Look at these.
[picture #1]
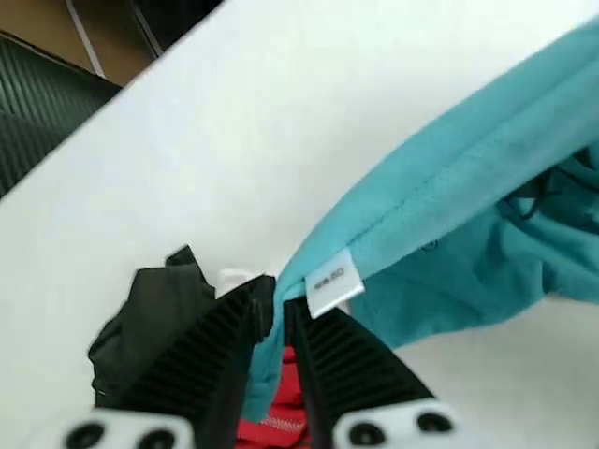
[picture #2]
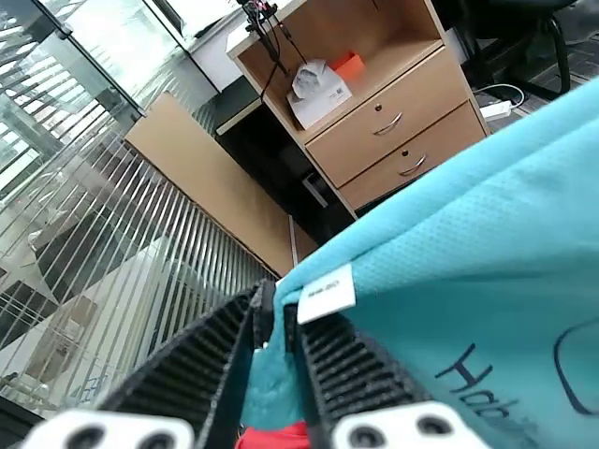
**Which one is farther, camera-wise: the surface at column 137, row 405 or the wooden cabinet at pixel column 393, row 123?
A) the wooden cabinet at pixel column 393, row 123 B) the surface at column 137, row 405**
A) the wooden cabinet at pixel column 393, row 123

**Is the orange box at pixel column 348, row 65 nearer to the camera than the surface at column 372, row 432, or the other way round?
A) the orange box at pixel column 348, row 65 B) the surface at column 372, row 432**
B) the surface at column 372, row 432

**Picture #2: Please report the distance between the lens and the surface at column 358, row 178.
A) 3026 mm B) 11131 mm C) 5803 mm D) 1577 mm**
D) 1577 mm

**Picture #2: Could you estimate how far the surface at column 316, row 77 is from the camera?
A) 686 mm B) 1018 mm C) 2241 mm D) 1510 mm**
D) 1510 mm

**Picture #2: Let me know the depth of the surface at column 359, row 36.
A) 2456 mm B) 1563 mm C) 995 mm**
B) 1563 mm

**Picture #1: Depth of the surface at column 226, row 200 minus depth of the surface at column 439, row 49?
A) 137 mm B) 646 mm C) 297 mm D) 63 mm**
D) 63 mm

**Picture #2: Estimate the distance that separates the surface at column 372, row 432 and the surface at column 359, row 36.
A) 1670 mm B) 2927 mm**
A) 1670 mm

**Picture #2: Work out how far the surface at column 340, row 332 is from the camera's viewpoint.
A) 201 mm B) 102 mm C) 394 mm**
B) 102 mm

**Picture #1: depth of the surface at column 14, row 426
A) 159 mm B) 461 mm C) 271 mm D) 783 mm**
B) 461 mm

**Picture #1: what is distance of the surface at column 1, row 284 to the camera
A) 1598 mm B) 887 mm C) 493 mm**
C) 493 mm

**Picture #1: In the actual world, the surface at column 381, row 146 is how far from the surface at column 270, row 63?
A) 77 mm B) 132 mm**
B) 132 mm

